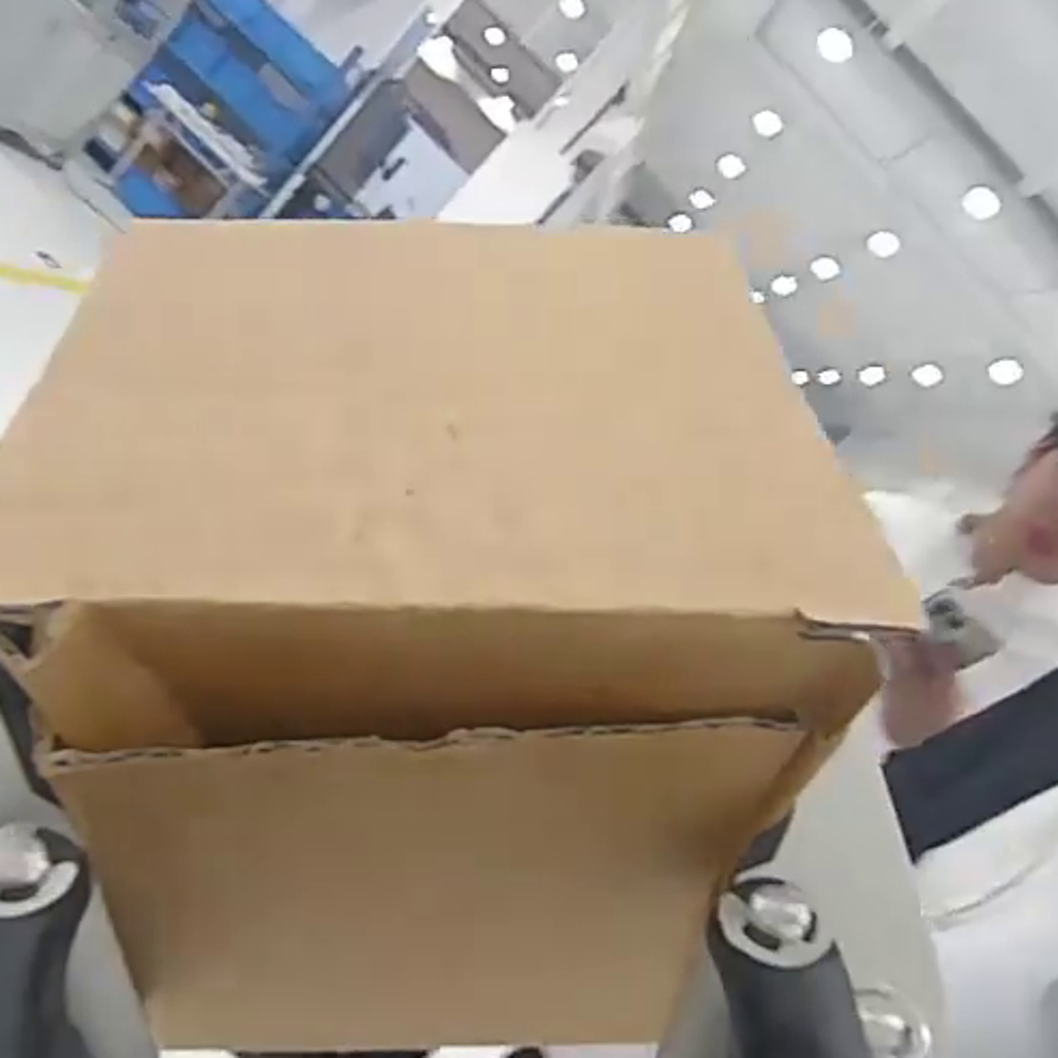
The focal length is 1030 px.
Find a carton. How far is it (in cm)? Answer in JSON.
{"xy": [398, 567], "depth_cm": 8.7}
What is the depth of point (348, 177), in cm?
679.3
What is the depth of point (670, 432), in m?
0.102
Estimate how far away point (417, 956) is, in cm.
11.7
